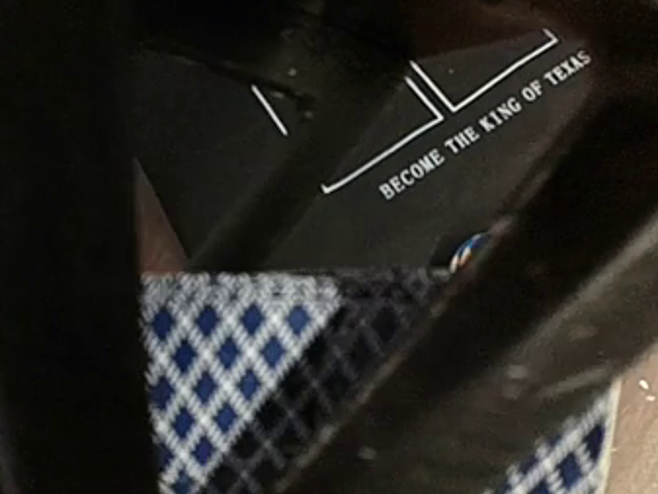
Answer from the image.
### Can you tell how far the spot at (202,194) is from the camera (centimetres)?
33.0 centimetres

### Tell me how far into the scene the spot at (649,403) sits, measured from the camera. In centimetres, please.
26.6 centimetres

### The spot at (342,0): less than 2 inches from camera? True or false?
false

